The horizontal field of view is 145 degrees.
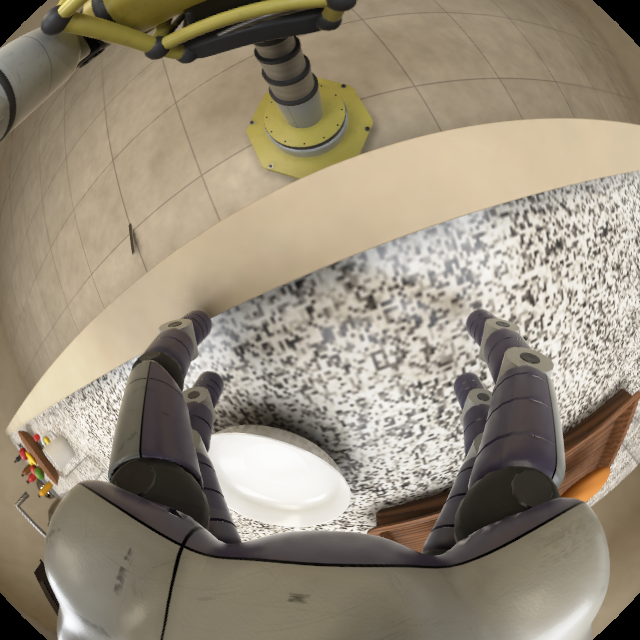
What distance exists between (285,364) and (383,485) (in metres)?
0.230

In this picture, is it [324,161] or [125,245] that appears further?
[125,245]

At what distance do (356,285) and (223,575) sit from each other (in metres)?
0.211

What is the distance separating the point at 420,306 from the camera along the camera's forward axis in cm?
21.6

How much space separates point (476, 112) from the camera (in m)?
0.817

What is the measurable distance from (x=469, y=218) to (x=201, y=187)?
1328mm

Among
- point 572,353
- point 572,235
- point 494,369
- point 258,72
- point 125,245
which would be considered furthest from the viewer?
point 125,245

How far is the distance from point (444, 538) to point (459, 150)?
241 mm

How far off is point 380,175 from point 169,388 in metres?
0.183

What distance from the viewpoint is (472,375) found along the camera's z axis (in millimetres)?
190

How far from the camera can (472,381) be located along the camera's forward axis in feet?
0.594

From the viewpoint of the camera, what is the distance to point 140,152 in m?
1.043

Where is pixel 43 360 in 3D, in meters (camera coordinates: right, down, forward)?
(-3.563, 0.522, 1.819)

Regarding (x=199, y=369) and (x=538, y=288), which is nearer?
(x=538, y=288)

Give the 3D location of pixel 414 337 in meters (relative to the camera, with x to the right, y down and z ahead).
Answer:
(0.088, 0.016, 0.225)

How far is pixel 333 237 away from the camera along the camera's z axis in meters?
0.178

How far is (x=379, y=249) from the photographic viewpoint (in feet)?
0.673

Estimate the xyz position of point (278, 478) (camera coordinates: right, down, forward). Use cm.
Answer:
(-5.7, 21.9, 30.0)

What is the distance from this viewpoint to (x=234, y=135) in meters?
0.999

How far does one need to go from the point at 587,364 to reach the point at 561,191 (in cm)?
23.8

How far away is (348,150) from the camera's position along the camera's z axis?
3.111 ft

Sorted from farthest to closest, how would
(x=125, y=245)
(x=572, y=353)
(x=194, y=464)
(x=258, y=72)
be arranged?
(x=125, y=245), (x=258, y=72), (x=572, y=353), (x=194, y=464)

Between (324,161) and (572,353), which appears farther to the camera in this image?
(324,161)
